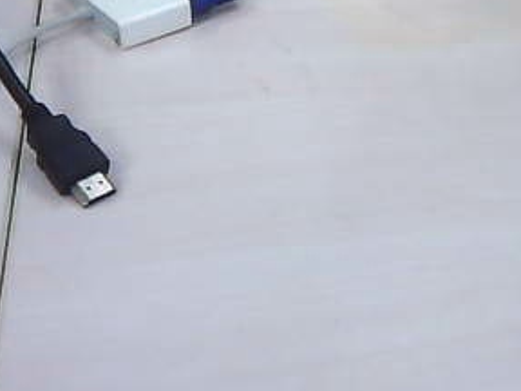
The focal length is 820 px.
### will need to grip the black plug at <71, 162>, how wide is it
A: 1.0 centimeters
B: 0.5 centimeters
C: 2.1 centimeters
C: 2.1 centimeters

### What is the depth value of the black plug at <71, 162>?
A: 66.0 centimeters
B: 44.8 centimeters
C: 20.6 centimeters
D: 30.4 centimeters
D: 30.4 centimeters

